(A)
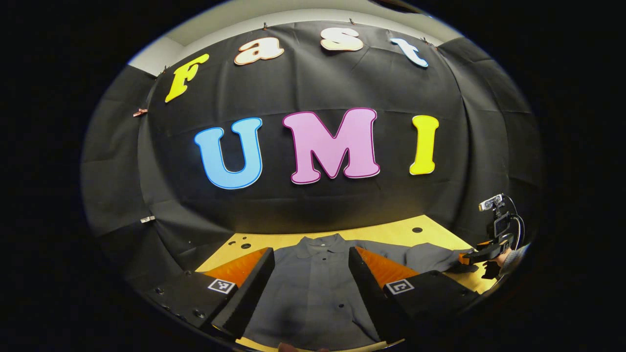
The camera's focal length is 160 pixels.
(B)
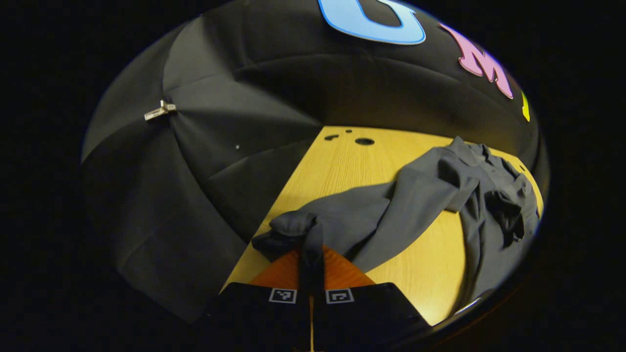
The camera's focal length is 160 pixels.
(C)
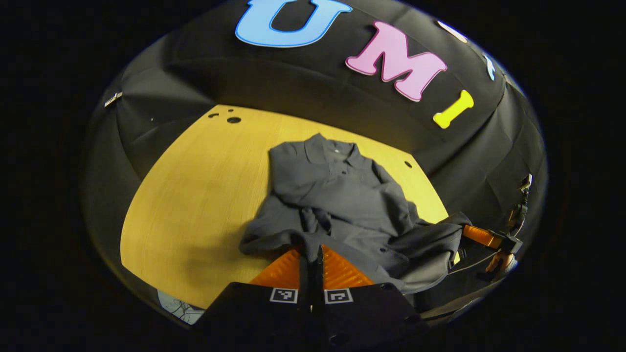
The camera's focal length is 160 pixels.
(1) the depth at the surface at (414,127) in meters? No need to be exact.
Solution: around 0.61 m
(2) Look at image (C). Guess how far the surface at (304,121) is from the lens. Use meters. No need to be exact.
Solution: around 0.64 m
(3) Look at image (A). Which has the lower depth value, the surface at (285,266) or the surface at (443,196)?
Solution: the surface at (285,266)
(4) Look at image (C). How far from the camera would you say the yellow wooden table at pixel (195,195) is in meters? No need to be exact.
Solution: around 0.27 m
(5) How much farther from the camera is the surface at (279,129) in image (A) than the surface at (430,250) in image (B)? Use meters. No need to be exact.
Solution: 0.45 m
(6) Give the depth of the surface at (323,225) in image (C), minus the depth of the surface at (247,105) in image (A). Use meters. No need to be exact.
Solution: -0.26 m
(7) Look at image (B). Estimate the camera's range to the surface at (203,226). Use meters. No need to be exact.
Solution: around 0.39 m
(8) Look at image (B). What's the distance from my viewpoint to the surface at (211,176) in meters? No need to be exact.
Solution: around 0.45 m
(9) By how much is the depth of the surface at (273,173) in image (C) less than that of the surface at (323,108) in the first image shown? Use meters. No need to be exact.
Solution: 0.19 m
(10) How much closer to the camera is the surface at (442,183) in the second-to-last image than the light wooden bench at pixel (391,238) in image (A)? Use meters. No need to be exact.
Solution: 0.40 m
